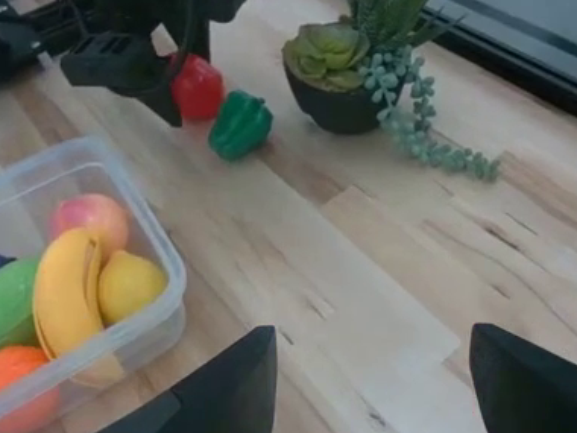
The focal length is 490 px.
[request] Could you tell me how far to the left or right the banana is from the fingers (m)? Tell me briefly.
[reply] About 0.158 m left, I think.
[request] how should the end effector move to reach the dark green vegetable seen at (243, 123), relative to itself
In m, please. Tell me briefly.
[reply] That's 0.078 m left, 0.018 m up and 0.309 m forward.
[request] how far in front of the tool tip is the banana, along the approach
In m, please. Tell me briefly.
[reply] Something like 0.152 m.
[request] Does the end effector need a leftward or rightward shift to align with the lemon? Tell me briefly.
[reply] It's left for the lemon.
[request] How far ahead along the tool axis is the lemon from the TCP (m)? Tell me briefly.
[reply] I'd say 0.181 m.
